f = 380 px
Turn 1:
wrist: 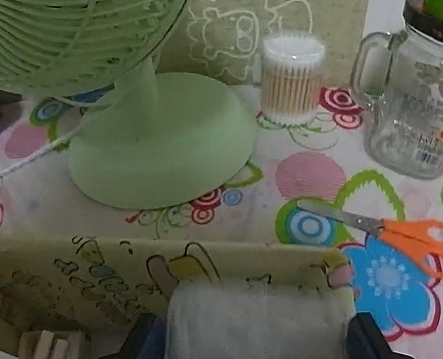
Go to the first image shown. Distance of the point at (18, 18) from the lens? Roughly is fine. Roughly 138 mm
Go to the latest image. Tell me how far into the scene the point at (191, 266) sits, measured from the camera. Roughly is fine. Roughly 148 mm
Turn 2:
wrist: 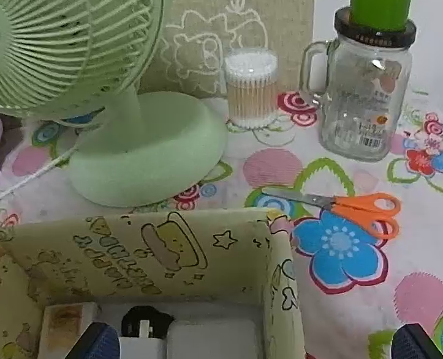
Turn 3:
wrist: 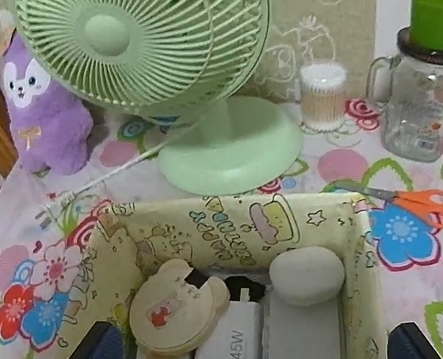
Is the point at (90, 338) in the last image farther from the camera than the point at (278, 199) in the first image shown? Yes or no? No
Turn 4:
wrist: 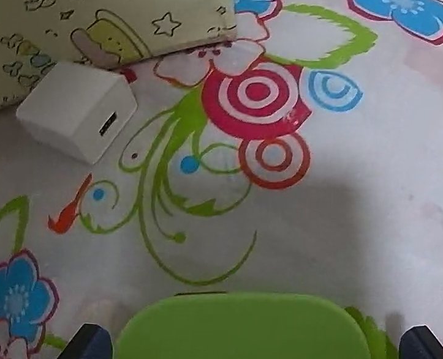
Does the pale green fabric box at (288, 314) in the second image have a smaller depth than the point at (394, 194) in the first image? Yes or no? Yes
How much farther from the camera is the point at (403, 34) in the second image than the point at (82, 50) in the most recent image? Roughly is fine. 88 mm
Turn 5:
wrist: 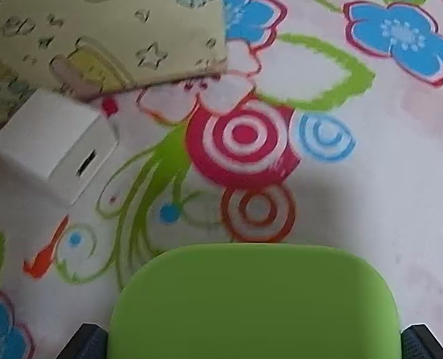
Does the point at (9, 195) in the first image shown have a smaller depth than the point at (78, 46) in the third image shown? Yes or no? No
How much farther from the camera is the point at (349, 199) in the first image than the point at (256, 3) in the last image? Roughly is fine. 58 mm
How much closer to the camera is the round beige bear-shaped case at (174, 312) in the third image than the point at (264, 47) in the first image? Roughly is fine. 44 mm
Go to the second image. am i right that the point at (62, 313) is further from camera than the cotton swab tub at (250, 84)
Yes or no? No
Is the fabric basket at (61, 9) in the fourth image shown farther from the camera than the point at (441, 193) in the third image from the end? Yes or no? No
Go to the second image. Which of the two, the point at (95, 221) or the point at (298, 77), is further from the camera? The point at (298, 77)
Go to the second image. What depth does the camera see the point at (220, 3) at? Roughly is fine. Roughly 394 mm
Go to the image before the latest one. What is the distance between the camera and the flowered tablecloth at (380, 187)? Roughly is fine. Roughly 143 mm
